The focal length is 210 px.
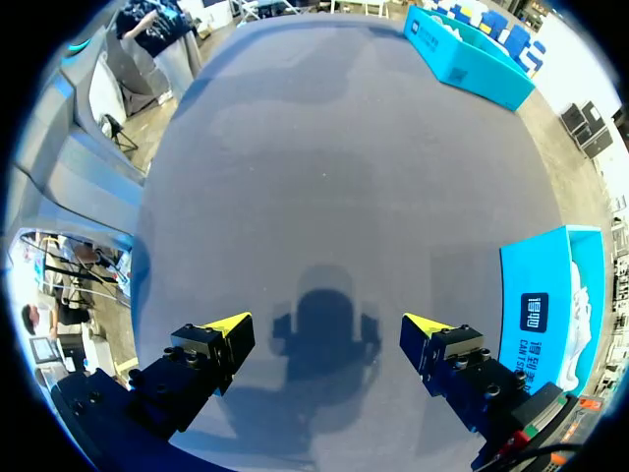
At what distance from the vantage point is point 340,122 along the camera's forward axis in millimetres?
297

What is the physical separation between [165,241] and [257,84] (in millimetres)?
358

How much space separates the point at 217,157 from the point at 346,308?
0.990 feet

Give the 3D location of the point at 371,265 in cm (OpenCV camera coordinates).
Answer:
(5.3, 2.9, 25.1)

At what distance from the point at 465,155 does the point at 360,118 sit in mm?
199

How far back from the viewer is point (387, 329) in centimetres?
23.4

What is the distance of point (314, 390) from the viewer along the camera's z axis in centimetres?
21.7

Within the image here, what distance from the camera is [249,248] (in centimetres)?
25.5

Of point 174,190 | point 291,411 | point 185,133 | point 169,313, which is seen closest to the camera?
point 291,411

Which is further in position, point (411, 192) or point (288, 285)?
point (411, 192)

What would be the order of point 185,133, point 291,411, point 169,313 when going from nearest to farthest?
point 291,411, point 169,313, point 185,133

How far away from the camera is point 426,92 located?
0.32 m

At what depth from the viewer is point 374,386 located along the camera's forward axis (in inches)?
8.59

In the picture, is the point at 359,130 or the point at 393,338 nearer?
the point at 393,338

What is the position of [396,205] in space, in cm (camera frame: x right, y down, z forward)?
(9.3, -5.0, 26.7)

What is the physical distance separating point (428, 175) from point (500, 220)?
160 mm

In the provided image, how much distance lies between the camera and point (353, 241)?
25.7cm

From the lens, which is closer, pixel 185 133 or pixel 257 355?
pixel 257 355

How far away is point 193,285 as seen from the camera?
0.800 ft

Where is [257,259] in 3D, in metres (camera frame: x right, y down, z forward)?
(-0.090, 0.022, 0.252)

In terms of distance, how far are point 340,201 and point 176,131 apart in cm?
38.7

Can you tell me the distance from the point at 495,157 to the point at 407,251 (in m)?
0.30

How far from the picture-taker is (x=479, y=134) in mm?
301
